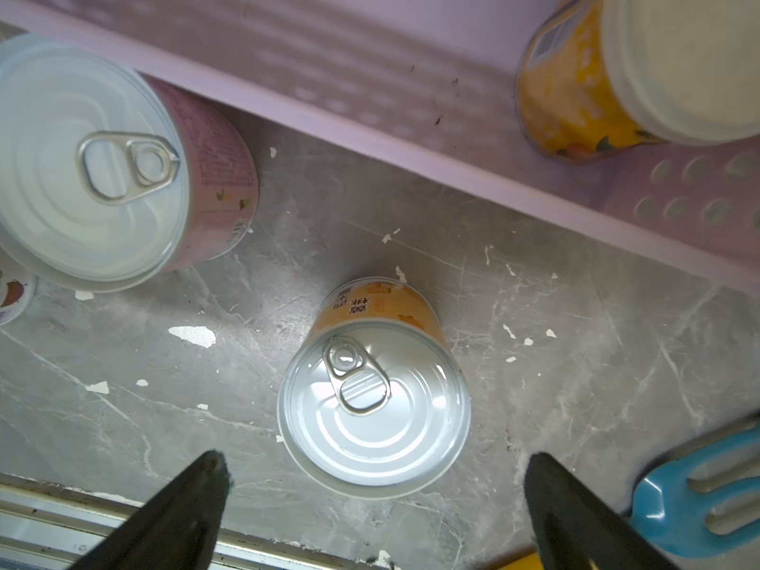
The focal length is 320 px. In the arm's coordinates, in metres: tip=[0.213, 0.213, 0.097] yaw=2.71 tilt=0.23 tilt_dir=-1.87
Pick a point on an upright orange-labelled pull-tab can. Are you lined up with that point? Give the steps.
Upright orange-labelled pull-tab can: pixel (373, 419)
Where the gripper would land: (374, 401)
Error right in the image ≈ 0.000 m
Error up in the image ≈ -0.008 m
Image right, in the arm's axes = (cos(yaw), sin(yaw)) = (cos(2.71), sin(2.71)) = (-0.908, 0.418)
Image up, in the arm's axes = (-sin(yaw), cos(yaw)) = (-0.418, -0.908)
Move = error right × image right + error up × image up = 0.000 × (-0.908, 0.418) + (-0.008) × (-0.418, -0.908) = (0.003, 0.007) m
Target = tip + move = (0.213, 0.213) + (0.003, 0.007) = (0.216, 0.220) m
Distance to move = √(0.003² + 0.007²) = 0.008 m
Lined up (within 0.02 m)? 0.008 < 0.02, so yes
